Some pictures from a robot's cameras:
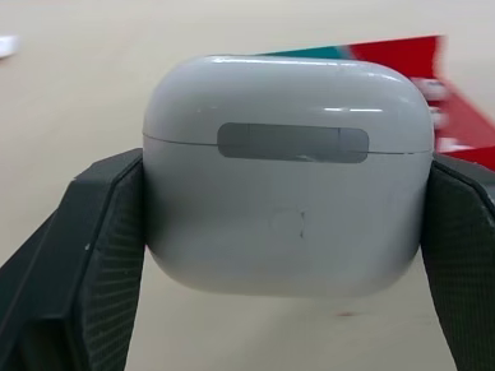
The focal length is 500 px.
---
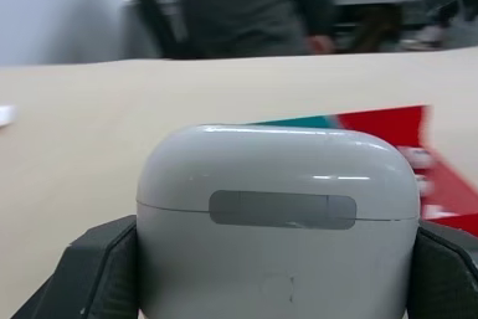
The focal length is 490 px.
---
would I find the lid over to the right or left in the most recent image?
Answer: right
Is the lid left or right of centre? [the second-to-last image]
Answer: right
